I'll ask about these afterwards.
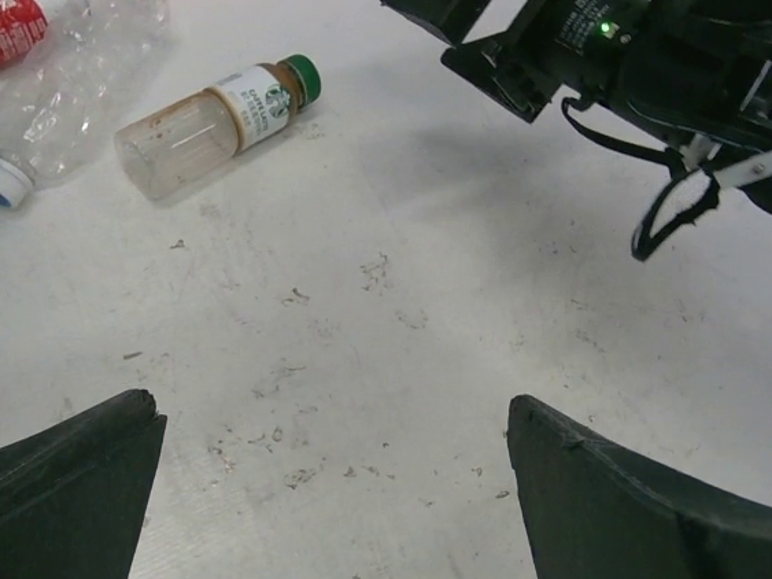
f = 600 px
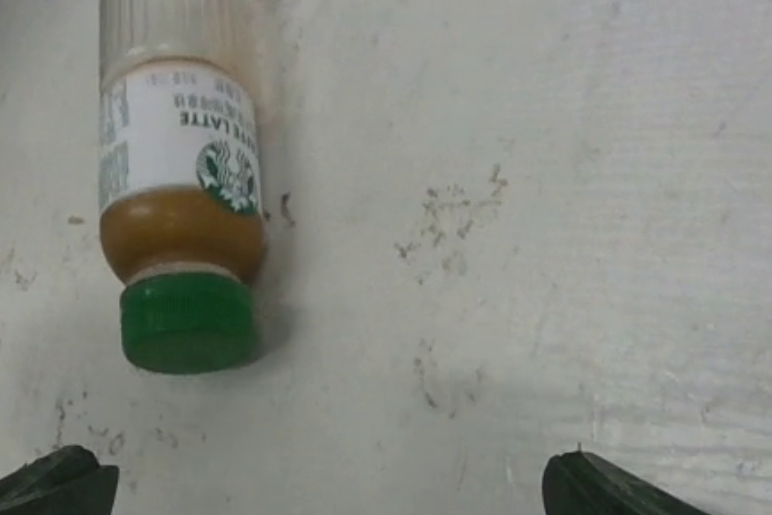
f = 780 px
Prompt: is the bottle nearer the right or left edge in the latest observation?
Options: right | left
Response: left

